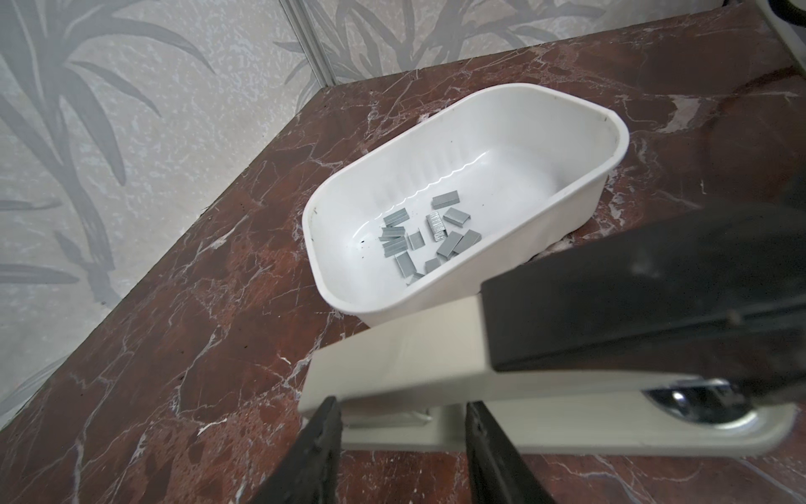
Q1. After flipping this image so top swaps with bottom, is the stapler on the right or left?
A1. Right.

Q2. To centre the stapler in the next shot, should the wrist yaw right or left?
A2. Right.

